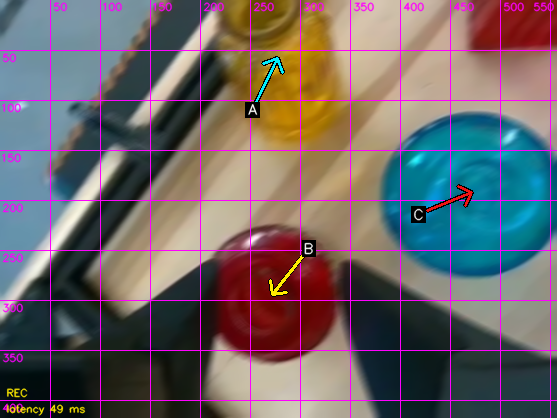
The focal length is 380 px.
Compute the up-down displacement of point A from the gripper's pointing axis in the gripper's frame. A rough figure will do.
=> 0.06 m up.
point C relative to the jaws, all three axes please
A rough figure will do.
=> 0.07 m to the right; 0.01 m up; 0.04 m forward.
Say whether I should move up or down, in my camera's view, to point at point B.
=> Down.
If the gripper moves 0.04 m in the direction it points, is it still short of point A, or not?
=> Yes.
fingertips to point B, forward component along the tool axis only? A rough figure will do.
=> ~0.01 m.
